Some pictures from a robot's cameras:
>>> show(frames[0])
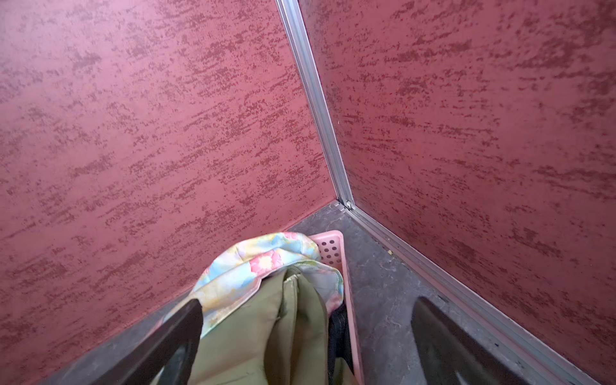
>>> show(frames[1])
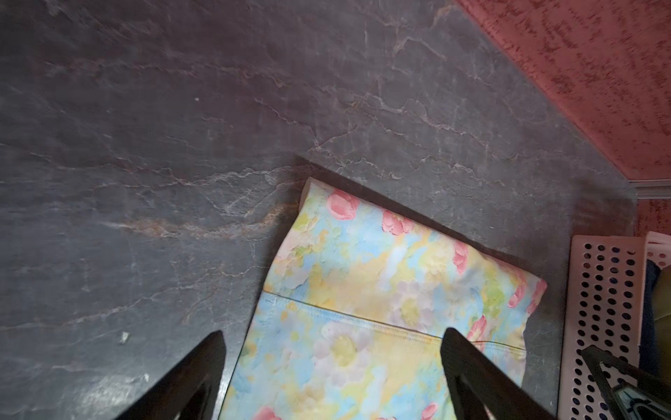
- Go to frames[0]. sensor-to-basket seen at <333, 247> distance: 0.38 m
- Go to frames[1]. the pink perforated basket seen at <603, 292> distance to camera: 0.37 m
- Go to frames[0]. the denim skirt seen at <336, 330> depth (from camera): 0.25 m
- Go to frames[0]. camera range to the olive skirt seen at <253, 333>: 0.21 m
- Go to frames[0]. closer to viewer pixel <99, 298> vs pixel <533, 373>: pixel <533, 373>
